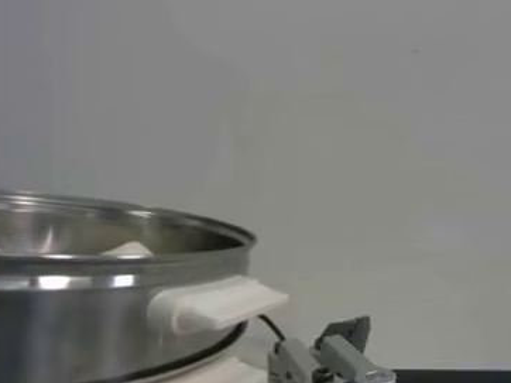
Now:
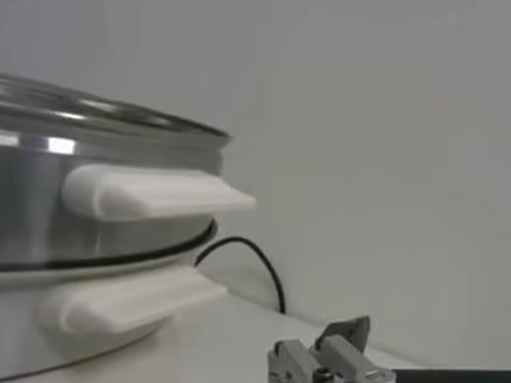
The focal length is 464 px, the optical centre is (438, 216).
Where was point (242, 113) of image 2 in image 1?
[242, 195]
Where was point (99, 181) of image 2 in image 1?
[175, 305]
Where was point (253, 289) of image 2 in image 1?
[264, 357]
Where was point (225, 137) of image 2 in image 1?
[252, 240]
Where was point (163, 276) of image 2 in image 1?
[215, 369]
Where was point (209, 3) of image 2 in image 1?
[206, 98]
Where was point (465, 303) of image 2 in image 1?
[463, 351]
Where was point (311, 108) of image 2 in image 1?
[307, 186]
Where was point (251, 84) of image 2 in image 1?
[250, 168]
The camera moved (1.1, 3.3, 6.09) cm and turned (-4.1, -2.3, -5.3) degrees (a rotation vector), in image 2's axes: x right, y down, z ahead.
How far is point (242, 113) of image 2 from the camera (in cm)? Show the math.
In image 1: (242, 195)
Lens distortion: small
Corrected for the turn = (242, 195) rotated by (4.1, 2.3, 5.3) degrees = (267, 145)
Parallax in y = 145 - 113 = 32 px
Pixels from centre = 145 - 216 = -71 px
Depth = (focal length * move down - pixels from centre * move ahead) / parallax = (464 * 3.3 - (-71) * 6.09) / 32 = (1531.2 - (-432.39)) / 32 = 1963.59 / 32 = 61.4 cm
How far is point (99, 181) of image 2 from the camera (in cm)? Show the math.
In image 1: (175, 305)
Lens distortion: small
Corrected for the turn = (175, 305) rotated by (4.1, 2.3, 5.3) degrees = (196, 247)
Parallax in x = 196 - 99 = 97 px
Pixels from centre = 196 - 438 = -242 px
Depth = (focal length * move right - pixels from centre * move ahead) / parallax = (464 * 1.1 - (-242) * 6.09) / 97 = (510.4 - (-1473.78)) / 97 = 1984.18 / 97 = 20.5 cm
